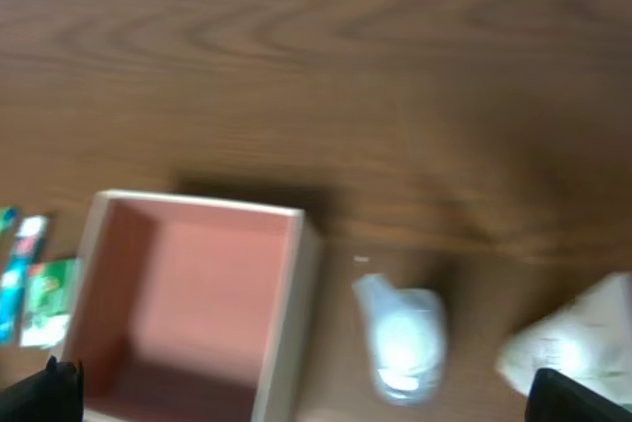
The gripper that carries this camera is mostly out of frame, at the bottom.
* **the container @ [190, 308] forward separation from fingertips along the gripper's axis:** 316mm.
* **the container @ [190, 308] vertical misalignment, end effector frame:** 187mm down.
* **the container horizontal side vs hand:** Left.
